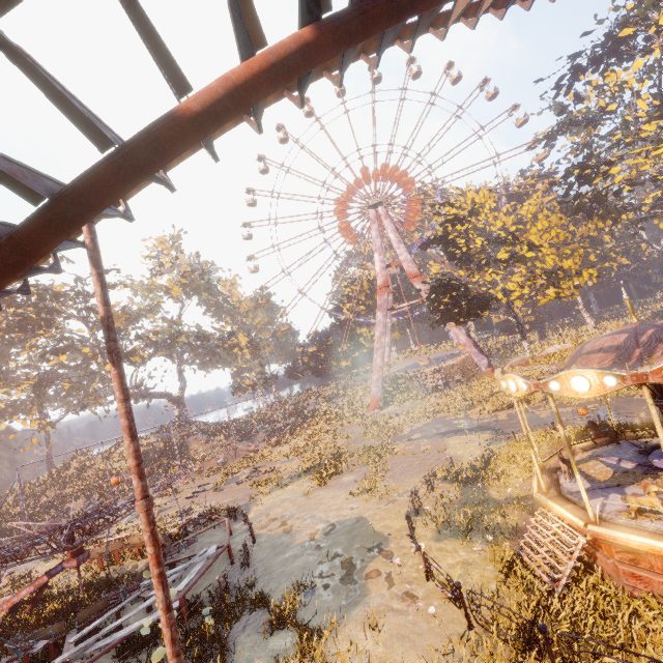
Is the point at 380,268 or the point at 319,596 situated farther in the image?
the point at 380,268

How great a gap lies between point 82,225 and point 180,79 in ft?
5.83

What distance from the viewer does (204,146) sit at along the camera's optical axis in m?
4.25

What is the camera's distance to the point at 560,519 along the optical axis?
30.1ft

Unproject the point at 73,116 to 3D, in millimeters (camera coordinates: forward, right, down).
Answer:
(2912, -2271, -1888)

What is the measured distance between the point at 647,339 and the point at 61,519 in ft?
146

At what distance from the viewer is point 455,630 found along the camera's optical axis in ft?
25.9

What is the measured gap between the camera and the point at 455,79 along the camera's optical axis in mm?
45438

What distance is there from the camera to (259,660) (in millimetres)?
8609

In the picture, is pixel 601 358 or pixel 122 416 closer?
pixel 122 416

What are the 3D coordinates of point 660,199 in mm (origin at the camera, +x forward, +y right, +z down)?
(35219, 34944, -14032)

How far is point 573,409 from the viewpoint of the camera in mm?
21359

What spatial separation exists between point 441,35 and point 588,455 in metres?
13.4

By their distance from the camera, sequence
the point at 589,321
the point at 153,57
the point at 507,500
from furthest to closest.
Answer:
the point at 589,321 → the point at 507,500 → the point at 153,57

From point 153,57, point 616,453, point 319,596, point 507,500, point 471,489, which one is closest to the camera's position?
point 153,57

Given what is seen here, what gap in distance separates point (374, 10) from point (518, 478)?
16513 millimetres

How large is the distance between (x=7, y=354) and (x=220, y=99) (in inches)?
3122

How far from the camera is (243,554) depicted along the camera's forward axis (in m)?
14.6

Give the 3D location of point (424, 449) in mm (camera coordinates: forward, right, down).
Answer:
(21000, 5873, 7448)

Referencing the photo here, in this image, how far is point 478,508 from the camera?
1240 centimetres

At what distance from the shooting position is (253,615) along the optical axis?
34.1 ft

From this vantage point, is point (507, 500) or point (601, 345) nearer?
point (601, 345)

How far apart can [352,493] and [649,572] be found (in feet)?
39.3
